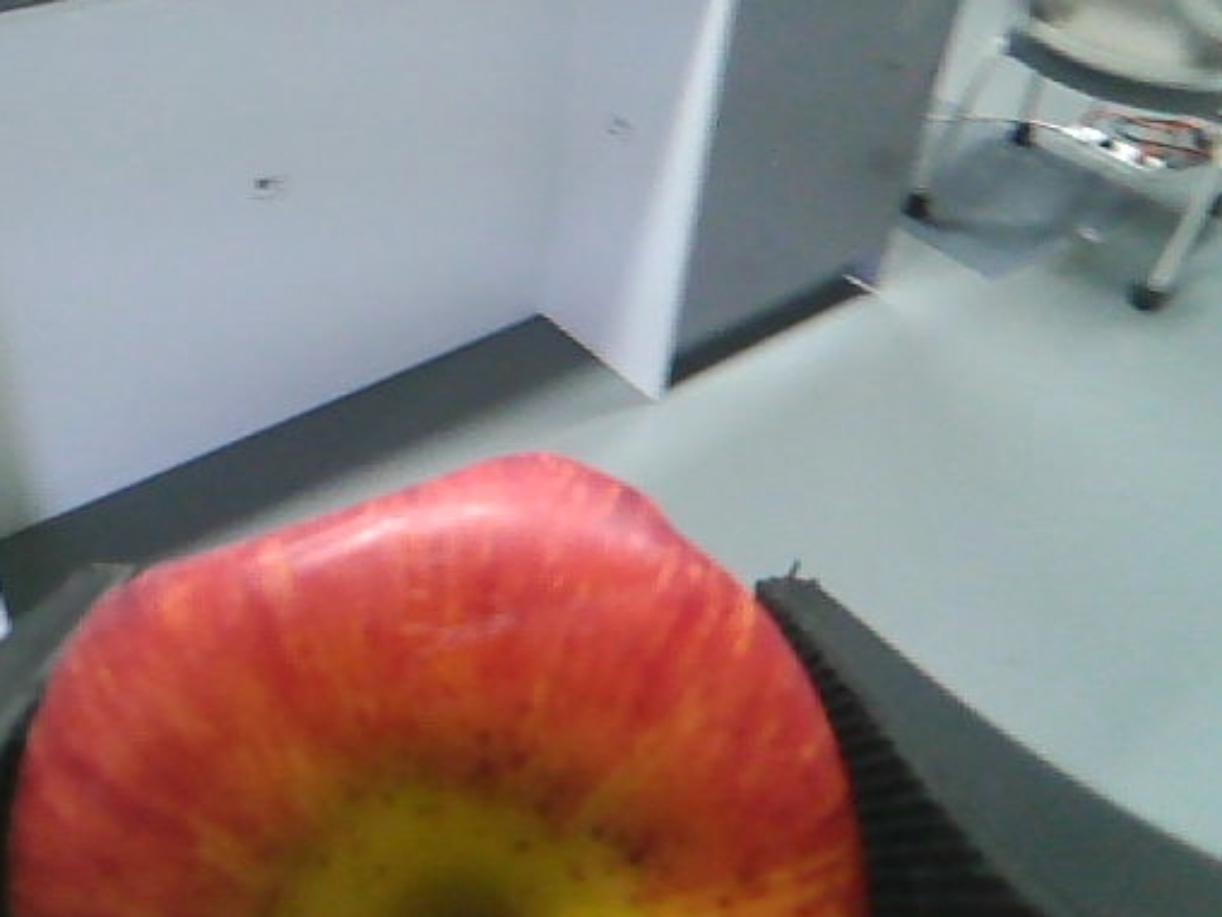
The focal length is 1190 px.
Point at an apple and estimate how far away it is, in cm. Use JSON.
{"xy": [460, 725], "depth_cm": 8.4}
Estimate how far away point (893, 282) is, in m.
2.37
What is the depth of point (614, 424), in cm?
200.5
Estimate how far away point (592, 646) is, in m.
0.09
